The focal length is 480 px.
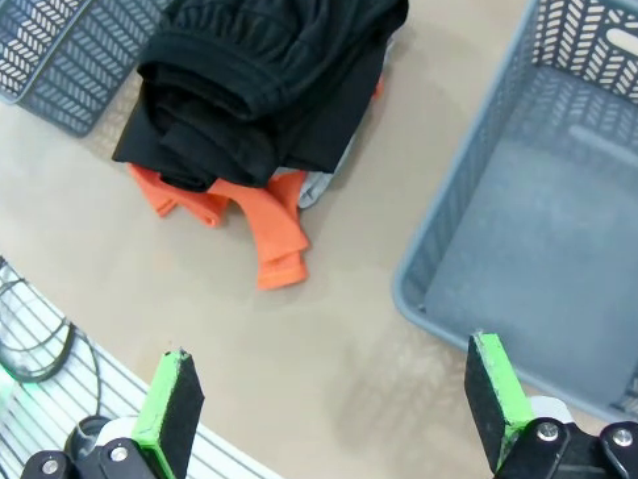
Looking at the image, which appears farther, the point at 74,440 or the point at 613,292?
the point at 74,440

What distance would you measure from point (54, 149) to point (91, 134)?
68 millimetres

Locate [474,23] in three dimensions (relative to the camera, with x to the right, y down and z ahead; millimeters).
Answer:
(163, -231, 456)

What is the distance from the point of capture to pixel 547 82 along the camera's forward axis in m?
0.42

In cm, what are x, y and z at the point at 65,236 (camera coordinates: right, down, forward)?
(-30.8, -0.5, 52.6)

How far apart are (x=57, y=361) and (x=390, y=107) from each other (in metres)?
0.60

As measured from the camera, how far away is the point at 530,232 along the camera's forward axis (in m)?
0.39

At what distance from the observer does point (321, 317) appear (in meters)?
0.42

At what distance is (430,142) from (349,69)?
0.10 meters

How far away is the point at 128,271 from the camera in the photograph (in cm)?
48.9

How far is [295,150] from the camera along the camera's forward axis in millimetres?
396

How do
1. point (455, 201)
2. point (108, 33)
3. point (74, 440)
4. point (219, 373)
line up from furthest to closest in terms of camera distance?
point (74, 440), point (108, 33), point (219, 373), point (455, 201)

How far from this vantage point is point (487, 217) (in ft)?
1.32

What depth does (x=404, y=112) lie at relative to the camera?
0.45 m

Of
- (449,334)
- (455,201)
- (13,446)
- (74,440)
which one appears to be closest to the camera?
(449,334)

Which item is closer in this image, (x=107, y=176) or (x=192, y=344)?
(x=192, y=344)

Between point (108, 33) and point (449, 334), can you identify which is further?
point (108, 33)

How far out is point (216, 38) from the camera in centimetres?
35.6

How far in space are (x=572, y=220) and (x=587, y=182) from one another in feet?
0.13

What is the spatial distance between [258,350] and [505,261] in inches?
9.28

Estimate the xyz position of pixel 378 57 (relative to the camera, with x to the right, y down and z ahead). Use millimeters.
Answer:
(52, -163, 406)

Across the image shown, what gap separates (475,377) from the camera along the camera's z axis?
11.9 cm

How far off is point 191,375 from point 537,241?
0.35 metres
